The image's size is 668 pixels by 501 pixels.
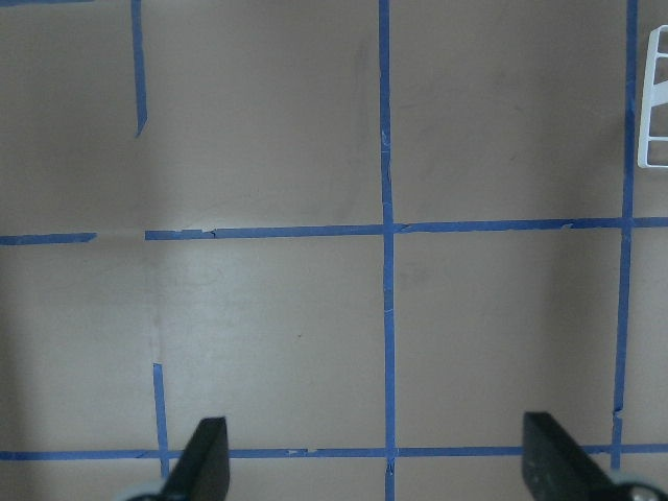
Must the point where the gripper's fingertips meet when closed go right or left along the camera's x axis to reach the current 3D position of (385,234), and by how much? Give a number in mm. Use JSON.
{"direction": "right", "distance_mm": 39}

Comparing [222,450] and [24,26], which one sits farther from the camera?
[24,26]

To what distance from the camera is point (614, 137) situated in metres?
0.474

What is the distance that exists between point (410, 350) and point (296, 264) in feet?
0.489

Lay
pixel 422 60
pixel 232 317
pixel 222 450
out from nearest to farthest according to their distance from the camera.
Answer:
pixel 222 450 → pixel 422 60 → pixel 232 317

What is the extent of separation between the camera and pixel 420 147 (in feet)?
1.580

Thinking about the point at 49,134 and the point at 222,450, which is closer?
the point at 222,450

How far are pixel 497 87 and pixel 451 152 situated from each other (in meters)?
0.076

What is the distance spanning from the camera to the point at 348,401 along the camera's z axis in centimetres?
51.8

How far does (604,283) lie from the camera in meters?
0.492

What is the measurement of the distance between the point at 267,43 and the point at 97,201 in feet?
0.776

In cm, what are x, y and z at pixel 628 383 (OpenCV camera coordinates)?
(30.7, 13.8, 50.5)

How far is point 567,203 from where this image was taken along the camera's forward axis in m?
0.483

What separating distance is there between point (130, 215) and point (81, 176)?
2.49 inches

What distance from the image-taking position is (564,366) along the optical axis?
1.655ft

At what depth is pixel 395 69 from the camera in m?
0.473

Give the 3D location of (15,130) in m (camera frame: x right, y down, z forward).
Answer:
(-0.327, -0.124, 0.492)

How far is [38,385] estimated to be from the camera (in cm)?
52.5

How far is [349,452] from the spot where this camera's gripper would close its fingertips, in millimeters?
398

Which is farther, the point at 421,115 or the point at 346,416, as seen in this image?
the point at 346,416

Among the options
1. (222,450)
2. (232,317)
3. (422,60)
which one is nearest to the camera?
(222,450)

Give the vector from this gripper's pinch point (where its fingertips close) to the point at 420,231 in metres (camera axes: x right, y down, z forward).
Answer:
(0.074, -0.079, 0.332)

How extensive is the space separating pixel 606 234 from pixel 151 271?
467 millimetres

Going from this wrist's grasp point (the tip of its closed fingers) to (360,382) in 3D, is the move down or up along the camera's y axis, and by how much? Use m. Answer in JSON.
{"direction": "down", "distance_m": 0.081}

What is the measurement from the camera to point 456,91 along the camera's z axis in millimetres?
473

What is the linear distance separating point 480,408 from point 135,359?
0.372 metres

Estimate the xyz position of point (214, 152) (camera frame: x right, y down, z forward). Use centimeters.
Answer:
(-12.2, -10.0, 48.9)
